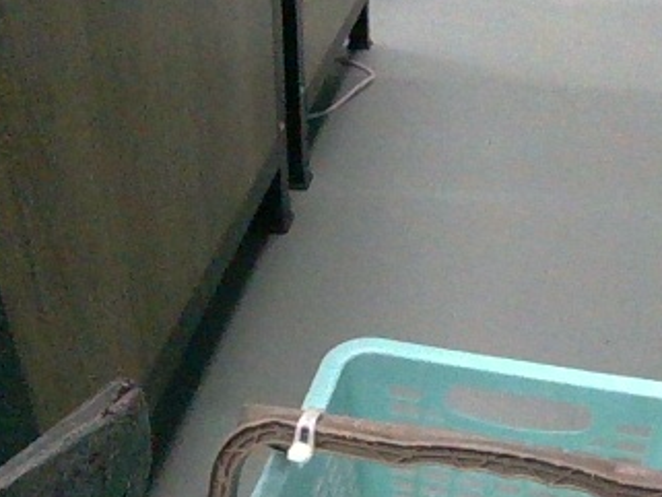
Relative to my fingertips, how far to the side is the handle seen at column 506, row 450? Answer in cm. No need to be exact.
Right by 4 cm.
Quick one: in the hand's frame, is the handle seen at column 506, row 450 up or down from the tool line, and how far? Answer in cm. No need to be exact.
Down by 21 cm.
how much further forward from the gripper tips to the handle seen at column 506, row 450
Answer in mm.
192 mm.
